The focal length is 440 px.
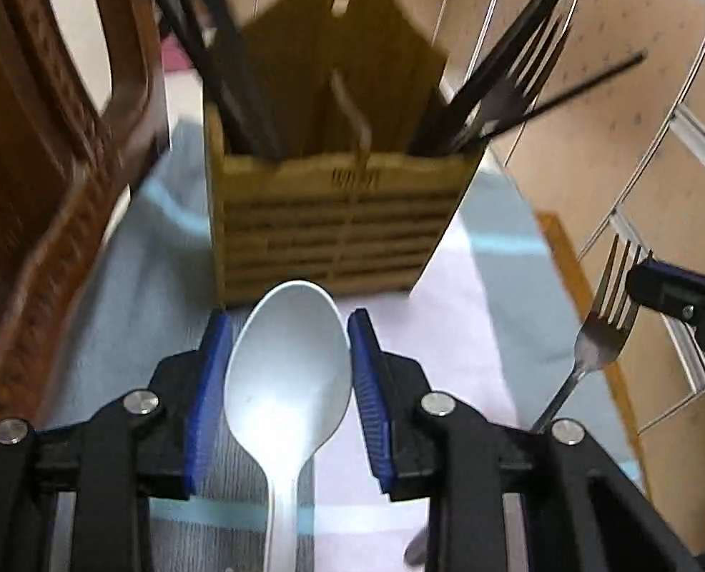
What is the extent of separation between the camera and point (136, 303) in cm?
25.4

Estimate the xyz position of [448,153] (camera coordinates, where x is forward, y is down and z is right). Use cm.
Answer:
(21.8, -6.7, 5.1)

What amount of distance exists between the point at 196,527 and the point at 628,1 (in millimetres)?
1016

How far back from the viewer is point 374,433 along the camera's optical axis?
0.085 metres

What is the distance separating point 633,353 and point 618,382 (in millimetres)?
501

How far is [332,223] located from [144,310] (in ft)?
0.436

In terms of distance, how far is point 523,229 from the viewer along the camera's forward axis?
36.7 centimetres

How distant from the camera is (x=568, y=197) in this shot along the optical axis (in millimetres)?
896

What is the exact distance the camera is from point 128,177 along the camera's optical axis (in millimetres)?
239

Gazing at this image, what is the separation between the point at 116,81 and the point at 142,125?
0.039m

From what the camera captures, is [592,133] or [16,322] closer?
[16,322]

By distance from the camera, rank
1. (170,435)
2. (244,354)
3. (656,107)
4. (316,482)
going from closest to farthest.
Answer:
1. (170,435)
2. (244,354)
3. (316,482)
4. (656,107)

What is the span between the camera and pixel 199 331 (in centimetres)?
26.1

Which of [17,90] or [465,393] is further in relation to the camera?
[465,393]

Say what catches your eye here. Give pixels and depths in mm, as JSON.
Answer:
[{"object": "white plastic spoon", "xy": [284, 392], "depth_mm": 119}, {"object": "wooden utensil holder", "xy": [338, 221], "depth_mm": 228}, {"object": "fork", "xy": [599, 320], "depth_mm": 181}]

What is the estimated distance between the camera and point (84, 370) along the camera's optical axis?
217mm

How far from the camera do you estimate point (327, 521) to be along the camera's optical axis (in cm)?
20.8

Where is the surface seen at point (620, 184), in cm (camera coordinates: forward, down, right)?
(73.4, -17.0, 53.6)
